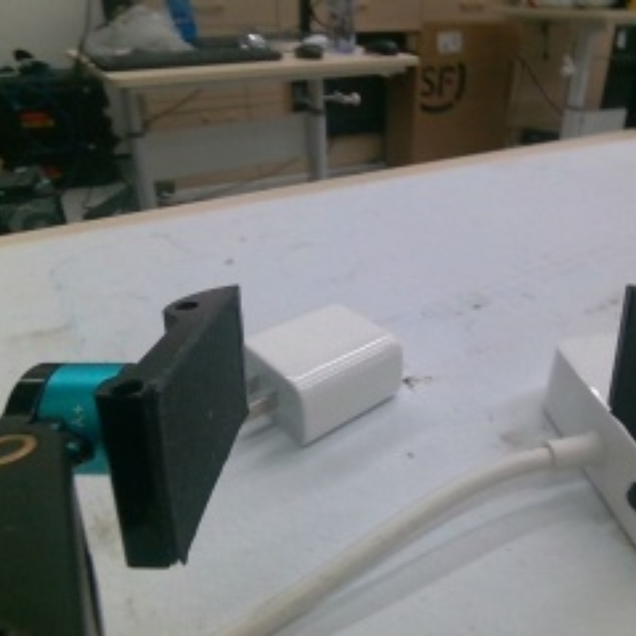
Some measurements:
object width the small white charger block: 2 in
